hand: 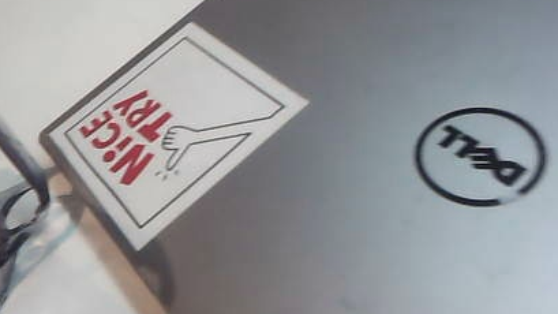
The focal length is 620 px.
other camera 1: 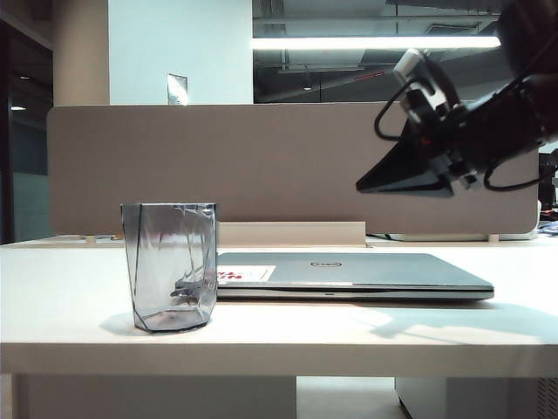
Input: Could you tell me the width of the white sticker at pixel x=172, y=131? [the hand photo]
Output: Approximately 3.6 inches.
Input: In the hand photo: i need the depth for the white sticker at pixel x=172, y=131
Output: Approximately 10.7 inches.
